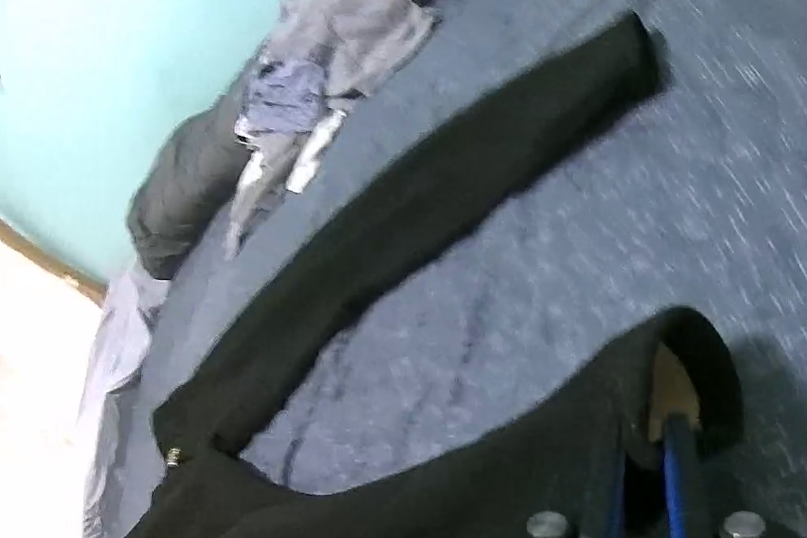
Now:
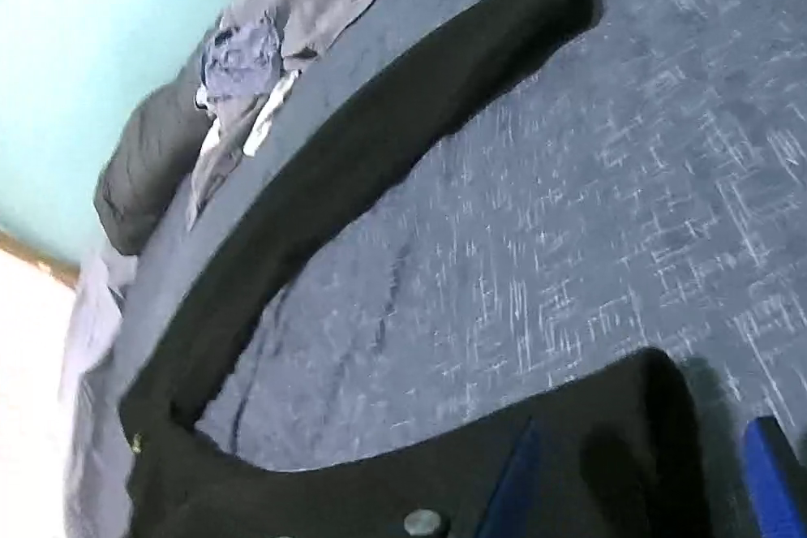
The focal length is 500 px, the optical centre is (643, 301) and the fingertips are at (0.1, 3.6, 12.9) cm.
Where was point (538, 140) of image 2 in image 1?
[618, 207]
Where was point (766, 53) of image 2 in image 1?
out of view
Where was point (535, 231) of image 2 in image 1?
[622, 298]
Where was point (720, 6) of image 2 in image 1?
[787, 83]
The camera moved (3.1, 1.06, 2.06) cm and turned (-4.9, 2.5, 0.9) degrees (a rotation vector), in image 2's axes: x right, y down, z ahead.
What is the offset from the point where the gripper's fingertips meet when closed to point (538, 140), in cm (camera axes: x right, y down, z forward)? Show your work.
In image 1: (618, 207)
Lens distortion: too large to triangulate
Estimated depth ≈ 27.3 cm
Right of the camera ≈ -6.0 cm
Down from the camera ≈ -9.2 cm
Offset = (right, down, depth) − fingertips = (-6.0, -9.2, 27.3) − (0.1, 3.6, 12.9) = (-6.1, -12.8, 14.4) cm
Between the fingers? no
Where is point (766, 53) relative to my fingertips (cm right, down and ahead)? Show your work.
In image 1: out of view, so can't triangulate
Estimated depth ≈ 21.8 cm
Right of the camera ≈ 6.0 cm
Down from the camera ≈ -12.1 cm
Offset = (right, down, depth) − fingertips = (6.0, -12.1, 21.8) − (0.1, 3.6, 12.9) = (5.9, -15.7, 8.9) cm
Between the fingers? no
